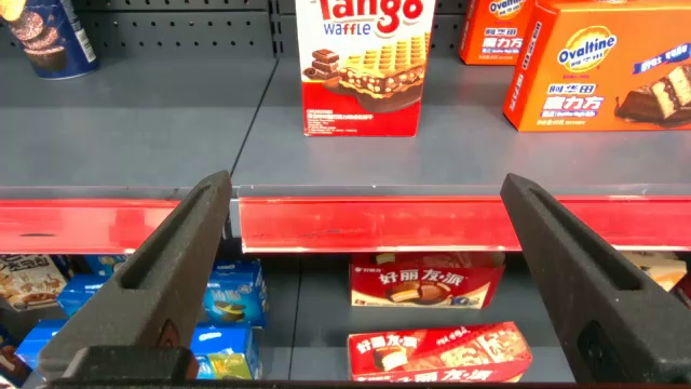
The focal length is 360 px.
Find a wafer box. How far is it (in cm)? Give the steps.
Location: (367, 65)
Endpoints: (300, 68), (427, 68)
Apparent span = 427 − 300 = 127 px
Real span ≈ 9.9 cm
Distance = focal length × real span / apparent span = 360 × 9.9 / 127 = 28.1 cm
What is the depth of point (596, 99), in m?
0.296
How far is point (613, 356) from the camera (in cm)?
7.3
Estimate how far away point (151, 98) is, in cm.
37.3
